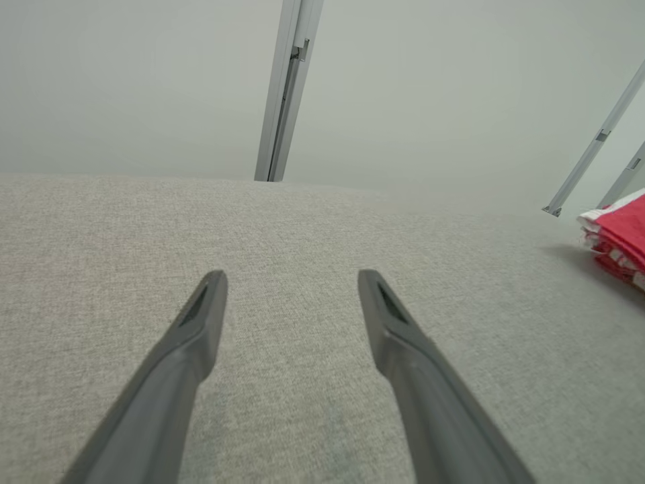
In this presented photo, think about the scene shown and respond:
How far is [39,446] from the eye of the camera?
3.81 inches

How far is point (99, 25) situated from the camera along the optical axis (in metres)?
0.452

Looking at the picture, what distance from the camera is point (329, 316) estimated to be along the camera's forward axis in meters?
0.186

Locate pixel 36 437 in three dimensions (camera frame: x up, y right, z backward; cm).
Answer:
(-6.6, -9.7, -9.9)

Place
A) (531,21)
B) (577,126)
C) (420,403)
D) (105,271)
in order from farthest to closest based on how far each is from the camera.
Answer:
(577,126) → (531,21) → (105,271) → (420,403)

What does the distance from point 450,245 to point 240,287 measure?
21.0 cm

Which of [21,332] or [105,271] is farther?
[105,271]

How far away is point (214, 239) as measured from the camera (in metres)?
0.224

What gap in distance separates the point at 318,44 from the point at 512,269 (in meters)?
0.525

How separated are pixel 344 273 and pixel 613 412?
17.5cm

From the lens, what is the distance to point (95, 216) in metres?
0.217

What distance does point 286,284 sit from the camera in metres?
0.201

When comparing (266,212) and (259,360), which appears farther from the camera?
(266,212)

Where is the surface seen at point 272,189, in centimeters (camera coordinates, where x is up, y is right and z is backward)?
(5.4, -5.3, -34.1)

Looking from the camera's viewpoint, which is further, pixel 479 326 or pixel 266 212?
pixel 266 212

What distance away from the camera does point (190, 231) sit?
8.93 inches

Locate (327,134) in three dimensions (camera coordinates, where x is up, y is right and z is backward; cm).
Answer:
(22.9, 0.8, -71.5)

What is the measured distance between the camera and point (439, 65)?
0.734m

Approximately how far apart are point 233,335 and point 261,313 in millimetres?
22

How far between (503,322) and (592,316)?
0.106 metres

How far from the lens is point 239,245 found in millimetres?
225

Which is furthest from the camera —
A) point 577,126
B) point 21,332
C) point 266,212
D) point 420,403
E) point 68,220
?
point 577,126

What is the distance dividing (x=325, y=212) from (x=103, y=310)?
0.205 meters
